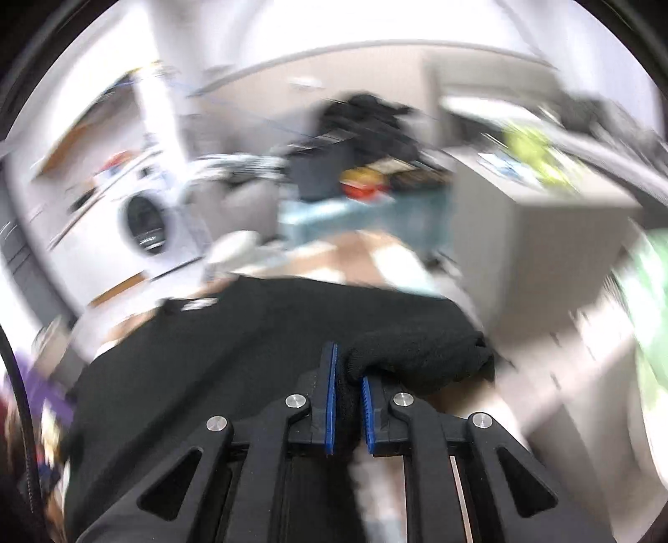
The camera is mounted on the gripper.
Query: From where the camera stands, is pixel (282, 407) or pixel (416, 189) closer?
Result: pixel (282, 407)
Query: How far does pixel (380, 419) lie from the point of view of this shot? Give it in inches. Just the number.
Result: 3.0
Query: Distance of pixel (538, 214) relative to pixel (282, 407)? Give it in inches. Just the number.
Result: 22.5
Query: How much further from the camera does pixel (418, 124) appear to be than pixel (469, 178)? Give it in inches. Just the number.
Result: 36.1
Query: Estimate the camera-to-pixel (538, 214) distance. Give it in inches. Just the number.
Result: 16.0
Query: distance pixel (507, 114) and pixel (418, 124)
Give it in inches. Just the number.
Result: 37.9
